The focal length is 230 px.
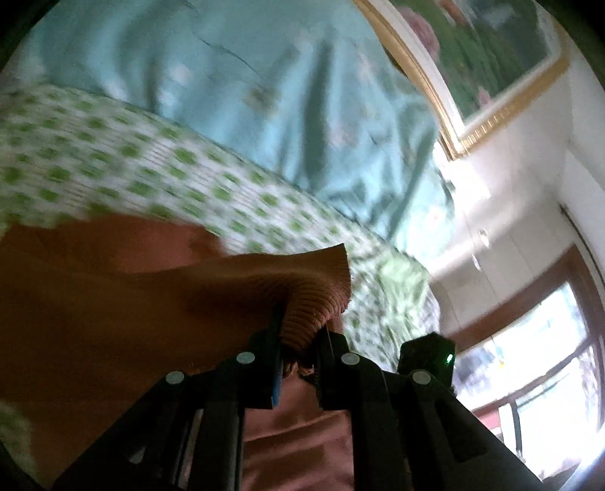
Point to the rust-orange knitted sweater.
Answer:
(114,310)

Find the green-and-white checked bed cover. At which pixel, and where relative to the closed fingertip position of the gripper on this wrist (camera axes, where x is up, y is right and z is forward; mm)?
[159, 169], offset (147, -185, 129)

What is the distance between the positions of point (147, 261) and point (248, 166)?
0.218m

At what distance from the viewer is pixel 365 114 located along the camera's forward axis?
33.3cm

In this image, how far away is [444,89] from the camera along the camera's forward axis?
1.459 feet

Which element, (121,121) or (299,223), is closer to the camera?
(121,121)

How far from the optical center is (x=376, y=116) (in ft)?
1.141

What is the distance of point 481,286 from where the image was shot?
1432 mm

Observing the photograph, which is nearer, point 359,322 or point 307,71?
point 307,71

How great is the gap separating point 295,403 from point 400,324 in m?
0.486

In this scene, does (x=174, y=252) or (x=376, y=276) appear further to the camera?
(x=376, y=276)

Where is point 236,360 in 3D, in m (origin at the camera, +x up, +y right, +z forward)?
(-0.039, -0.022, 0.077)

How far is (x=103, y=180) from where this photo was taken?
203 mm

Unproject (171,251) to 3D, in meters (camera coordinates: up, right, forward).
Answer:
(0.002, -0.152, 0.253)

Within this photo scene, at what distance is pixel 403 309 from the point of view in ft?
2.261

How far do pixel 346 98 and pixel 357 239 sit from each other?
0.315 m

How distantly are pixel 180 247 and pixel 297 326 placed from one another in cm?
22.5

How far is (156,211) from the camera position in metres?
0.253

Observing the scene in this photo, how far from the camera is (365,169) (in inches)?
15.99
